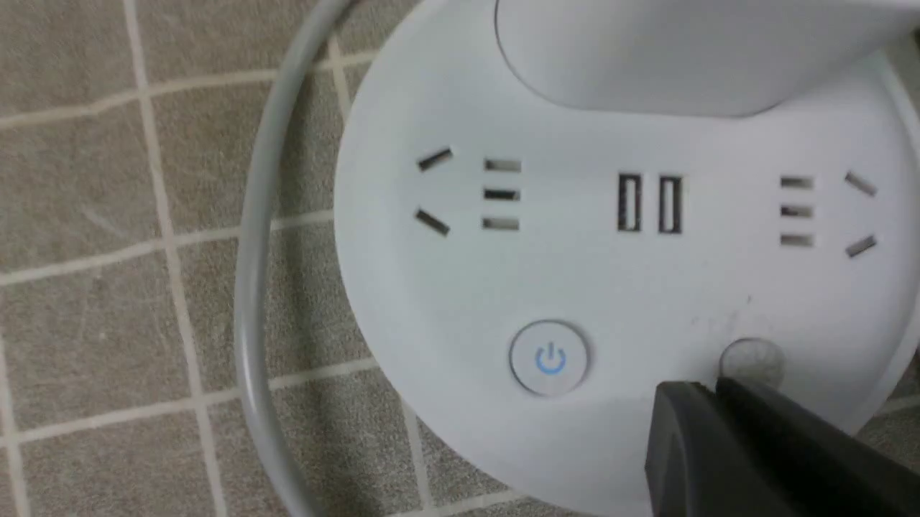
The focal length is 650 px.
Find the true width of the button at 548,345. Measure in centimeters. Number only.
1.5
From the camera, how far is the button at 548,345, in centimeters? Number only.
13.0
